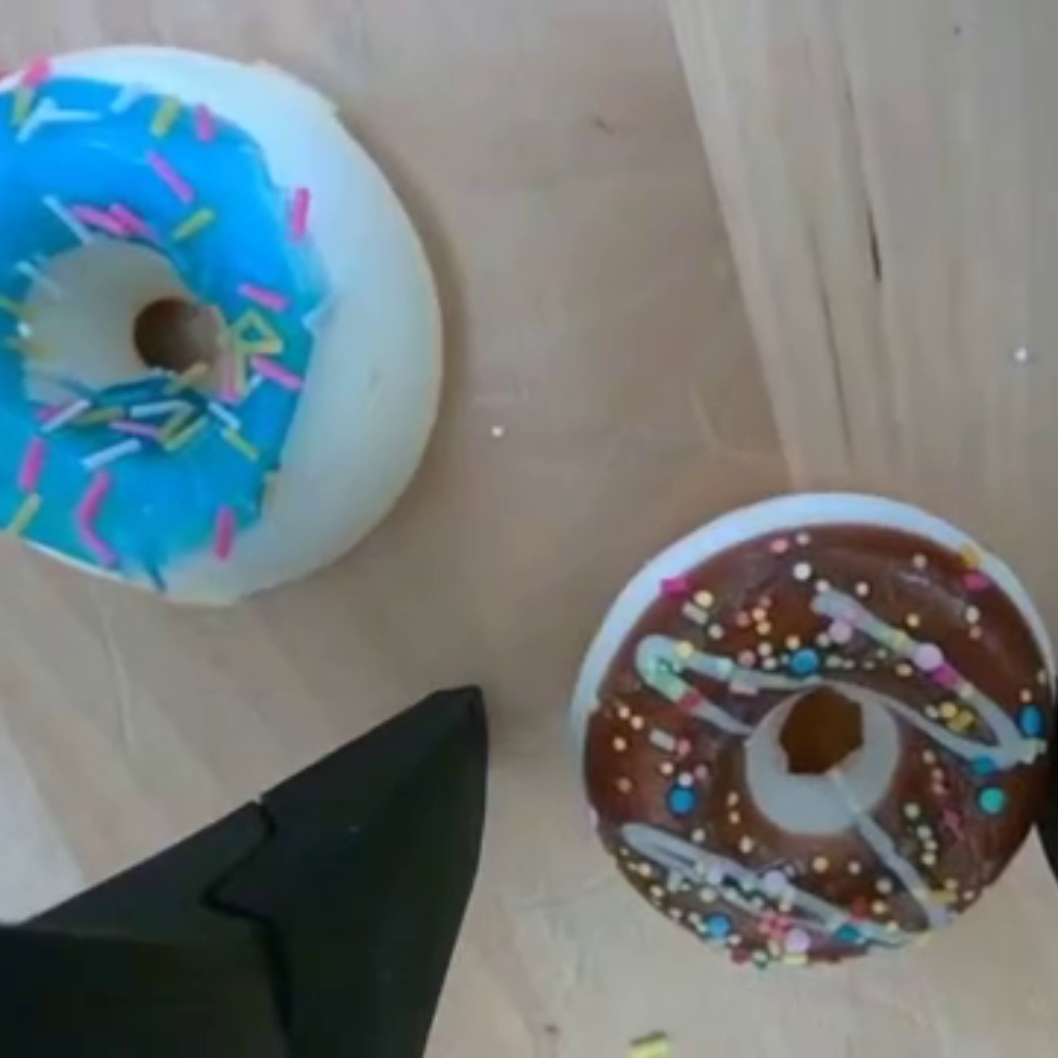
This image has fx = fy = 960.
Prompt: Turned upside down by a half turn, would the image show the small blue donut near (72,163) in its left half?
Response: no

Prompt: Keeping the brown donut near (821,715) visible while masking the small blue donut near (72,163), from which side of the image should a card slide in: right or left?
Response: left

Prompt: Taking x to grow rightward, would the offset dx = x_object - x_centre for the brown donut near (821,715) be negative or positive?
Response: positive

